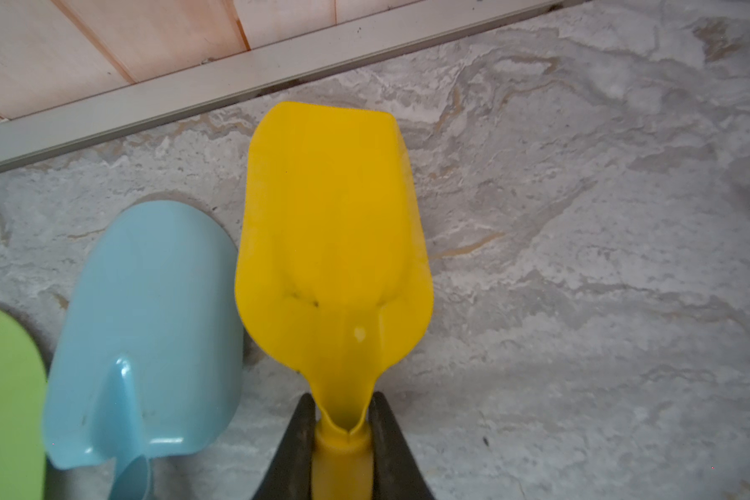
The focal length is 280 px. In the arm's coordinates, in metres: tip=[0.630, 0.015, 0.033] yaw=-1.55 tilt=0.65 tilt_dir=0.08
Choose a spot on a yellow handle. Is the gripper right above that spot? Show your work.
Yellow handle: pixel (334, 459)
Where the gripper would land: (347, 409)
Gap right in the image ≈ -0.002 m
Gap up in the image ≈ -0.004 m
Image right, in the arm's axes = (cos(yaw), sin(yaw)) = (cos(-1.55), sin(-1.55)) = (0.021, -1.000)
Image up, in the arm's axes = (-sin(yaw), cos(yaw)) = (1.000, 0.021)
Move = gap right × image right + gap up × image up = -0.002 × (0.021, -1.000) + (-0.004) × (1.000, 0.021) = (-0.004, 0.002) m
New position = tip + move = (0.630, 0.015) + (-0.004, 0.002) = (0.626, 0.017) m
Length of the move = √((-0.004)² + 0.002²) = 0.004 m
Lined up (within 0.02 m)? 0.004 < 0.02, so yes
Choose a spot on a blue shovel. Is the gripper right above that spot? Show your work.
Blue shovel: pixel (144, 375)
Where the gripper would land: (347, 409)
Gap right in the image ≈ -0.065 m
Gap up in the image ≈ 0.011 m
Image right, in the arm's axes = (cos(yaw), sin(yaw)) = (cos(-1.55), sin(-1.55)) = (0.021, -1.000)
Image up, in the arm's axes = (-sin(yaw), cos(yaw)) = (1.000, 0.021)
Move = gap right × image right + gap up × image up = -0.065 × (0.021, -1.000) + 0.011 × (1.000, 0.021) = (0.010, 0.065) m
New position = tip + move = (0.630, 0.015) + (0.010, 0.065) = (0.640, 0.080) m
Length of the move = √(0.010² + 0.065²) = 0.066 m
Lined up (within 0.02 m)? 0.066 ≥ 0.02, so no
